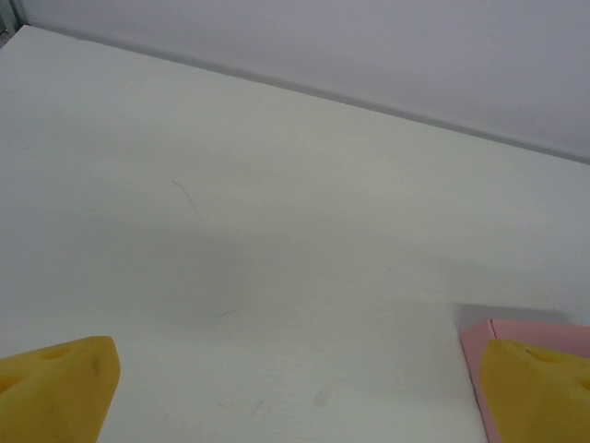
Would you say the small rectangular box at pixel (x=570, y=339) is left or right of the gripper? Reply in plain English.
Compared with the jaws, the small rectangular box is off to the right.

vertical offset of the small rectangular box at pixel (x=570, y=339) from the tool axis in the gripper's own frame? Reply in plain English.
The TCP, moving up or down in the tool frame to center on the small rectangular box at pixel (x=570, y=339), needs to go 14.9 cm down.

